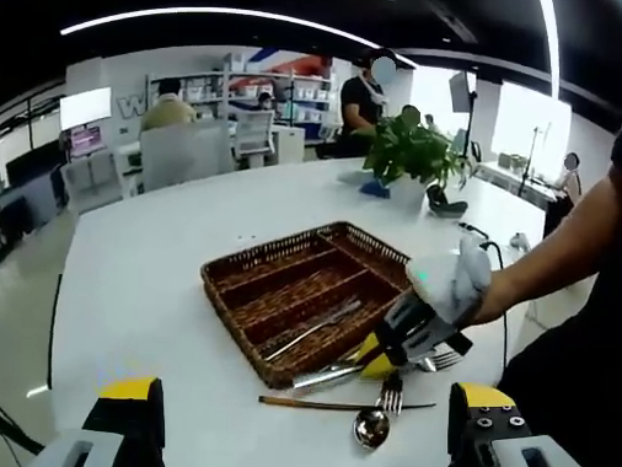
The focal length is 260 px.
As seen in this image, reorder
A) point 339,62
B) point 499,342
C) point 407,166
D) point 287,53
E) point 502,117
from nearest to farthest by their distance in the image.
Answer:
point 499,342 → point 407,166 → point 502,117 → point 287,53 → point 339,62

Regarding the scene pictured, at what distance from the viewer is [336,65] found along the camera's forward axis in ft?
16.655

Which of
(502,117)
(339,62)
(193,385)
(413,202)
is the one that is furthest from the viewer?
(339,62)

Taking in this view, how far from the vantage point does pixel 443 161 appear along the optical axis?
0.704 m

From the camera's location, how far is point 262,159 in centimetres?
314.7

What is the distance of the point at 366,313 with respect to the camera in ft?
1.335

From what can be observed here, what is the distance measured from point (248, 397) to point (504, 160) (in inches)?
162.04

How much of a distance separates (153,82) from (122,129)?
39.25 inches

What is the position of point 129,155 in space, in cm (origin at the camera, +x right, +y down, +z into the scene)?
(-201.7, -93.3, 229.9)

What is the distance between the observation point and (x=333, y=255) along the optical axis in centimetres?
50.7

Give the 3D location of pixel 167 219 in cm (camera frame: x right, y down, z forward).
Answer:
(-42.2, -5.0, 68.3)

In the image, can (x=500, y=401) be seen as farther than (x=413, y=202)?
No

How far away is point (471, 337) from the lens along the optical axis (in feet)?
1.198

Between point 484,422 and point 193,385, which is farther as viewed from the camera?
point 193,385

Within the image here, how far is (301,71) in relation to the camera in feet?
15.747

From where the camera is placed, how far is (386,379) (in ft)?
0.980

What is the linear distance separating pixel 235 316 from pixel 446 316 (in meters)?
0.304

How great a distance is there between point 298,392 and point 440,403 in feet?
0.642

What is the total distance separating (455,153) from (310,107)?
5.074m

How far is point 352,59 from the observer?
4.996m

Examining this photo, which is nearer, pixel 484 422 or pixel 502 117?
pixel 484 422

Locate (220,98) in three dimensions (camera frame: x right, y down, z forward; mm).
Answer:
(-1693, -2601, 4252)

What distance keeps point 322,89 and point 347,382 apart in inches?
234.49
